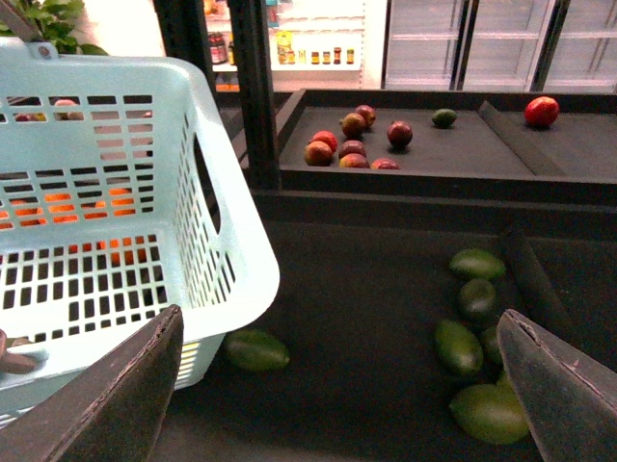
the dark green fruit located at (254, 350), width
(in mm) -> About 57mm
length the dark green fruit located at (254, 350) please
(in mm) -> About 91mm
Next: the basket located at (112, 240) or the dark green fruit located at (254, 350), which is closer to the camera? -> The basket
